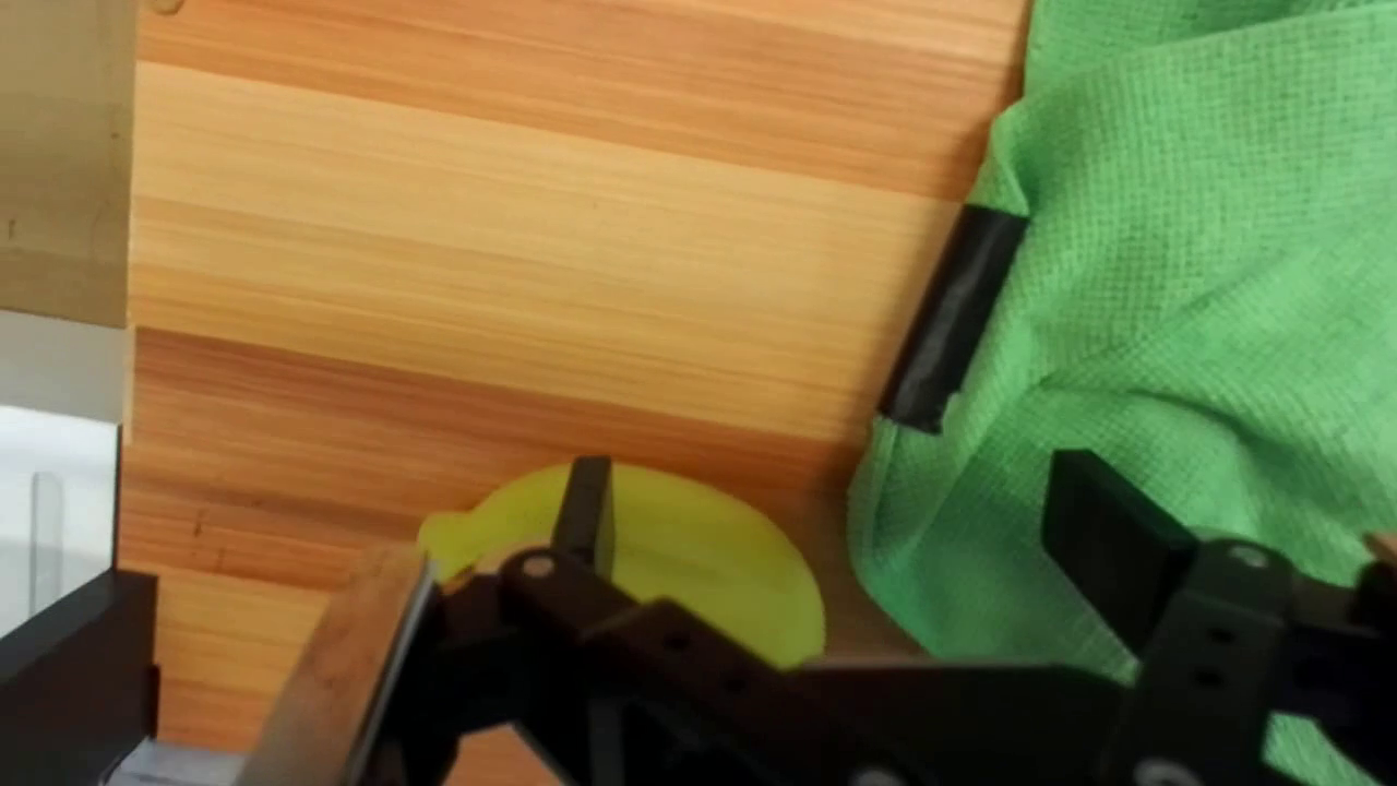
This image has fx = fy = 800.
the black strip seen at (955, 318) breadth = 15mm
the black strip seen at (955, 318) span = 52mm
